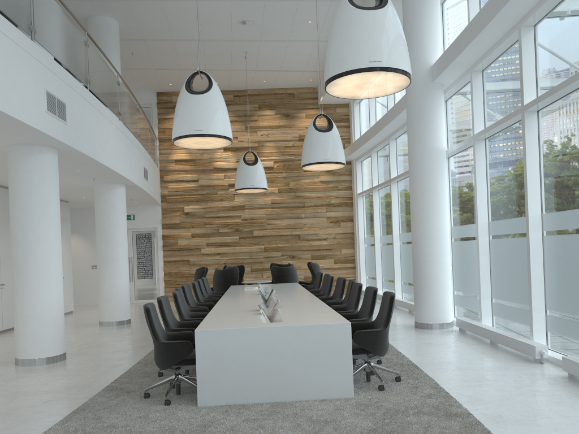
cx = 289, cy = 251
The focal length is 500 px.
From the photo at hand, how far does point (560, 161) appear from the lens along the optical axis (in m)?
5.94

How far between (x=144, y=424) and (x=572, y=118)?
5511 millimetres

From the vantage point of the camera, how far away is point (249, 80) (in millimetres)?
15230

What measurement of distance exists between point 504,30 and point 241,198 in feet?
34.1

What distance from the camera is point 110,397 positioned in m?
5.20

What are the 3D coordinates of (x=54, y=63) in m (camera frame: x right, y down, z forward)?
(-3.19, -2.56, 6.81)

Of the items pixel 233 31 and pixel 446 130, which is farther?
pixel 233 31

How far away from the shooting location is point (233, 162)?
16041 millimetres

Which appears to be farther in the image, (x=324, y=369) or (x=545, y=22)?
(x=545, y=22)

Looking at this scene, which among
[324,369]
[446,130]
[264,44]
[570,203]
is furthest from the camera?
[264,44]

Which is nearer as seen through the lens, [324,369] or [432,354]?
[324,369]

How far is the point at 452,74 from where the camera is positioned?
833 centimetres

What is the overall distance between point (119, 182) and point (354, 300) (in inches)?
251

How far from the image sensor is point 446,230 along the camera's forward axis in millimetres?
8789

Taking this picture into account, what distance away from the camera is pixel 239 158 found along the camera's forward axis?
16.0 meters

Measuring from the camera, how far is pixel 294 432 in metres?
3.98

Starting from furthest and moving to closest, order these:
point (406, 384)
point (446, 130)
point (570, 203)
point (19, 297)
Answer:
point (446, 130) → point (19, 297) → point (570, 203) → point (406, 384)

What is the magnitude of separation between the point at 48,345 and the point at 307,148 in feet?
18.4

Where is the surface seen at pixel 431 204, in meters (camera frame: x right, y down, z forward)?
(2.46, -0.81, 8.70)

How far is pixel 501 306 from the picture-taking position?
7638mm

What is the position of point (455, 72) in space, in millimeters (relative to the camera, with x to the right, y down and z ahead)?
(2731, -2950, 8253)

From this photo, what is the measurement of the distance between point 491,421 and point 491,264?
4.33 meters

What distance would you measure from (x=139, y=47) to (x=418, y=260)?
8.79 meters
